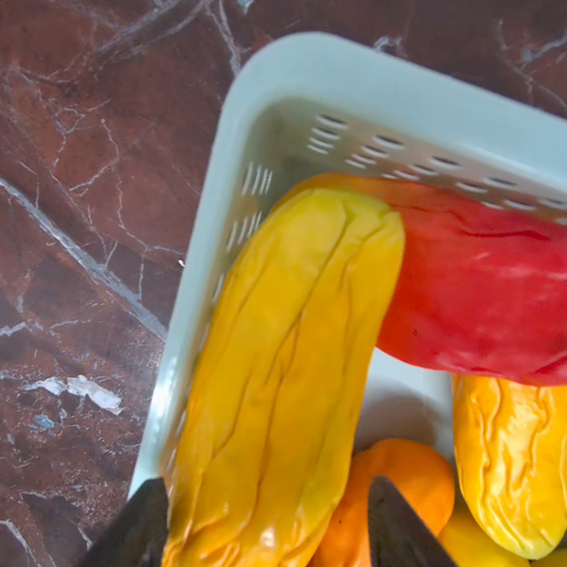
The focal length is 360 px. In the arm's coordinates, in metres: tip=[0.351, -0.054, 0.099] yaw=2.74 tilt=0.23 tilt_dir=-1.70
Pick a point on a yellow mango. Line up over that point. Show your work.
Yellow mango: pixel (257, 474)
Spot straight below the gripper: (265, 497)
Offset right in the image ≈ -0.002 m
Offset up in the image ≈ 0.011 m
Image right, in the arm's axes = (cos(yaw), sin(yaw)) = (cos(2.74), sin(2.74)) = (-0.920, 0.391)
Image up, in the arm's axes = (-sin(yaw), cos(yaw)) = (-0.391, -0.920)
Move = offset right × image right + offset up × image up = -0.002 × (-0.920, 0.391) + 0.011 × (-0.391, -0.920) = (-0.002, -0.011) m
Target = tip + move = (0.351, -0.054) + (-0.002, -0.011) = (0.349, -0.065) m
Distance to move = √((-0.002)² + (-0.011)²) = 0.011 m
Lined up before moving (within 0.02 m)? 0.011 < 0.02, so yes
